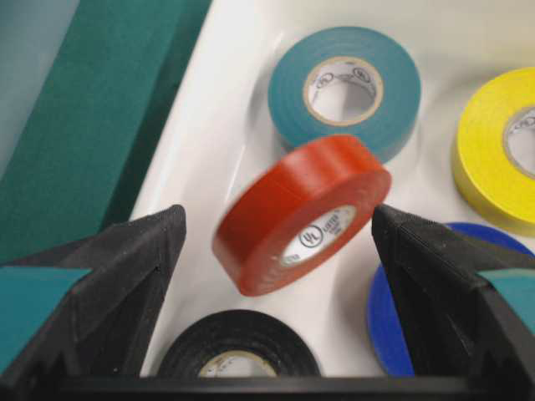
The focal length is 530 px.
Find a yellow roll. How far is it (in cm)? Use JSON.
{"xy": [501, 159], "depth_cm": 22.2}
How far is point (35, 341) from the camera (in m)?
0.092
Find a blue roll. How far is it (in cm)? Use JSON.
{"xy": [389, 322], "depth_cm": 20.9}
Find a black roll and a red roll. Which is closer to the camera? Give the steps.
Black roll: at (237, 355), depth ≈ 21.4 cm
Red roll: at (300, 212), depth ≈ 16.1 cm
Depths: 16.1 < 21.4
Answer: red roll
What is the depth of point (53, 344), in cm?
9.4
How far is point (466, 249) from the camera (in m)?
0.112
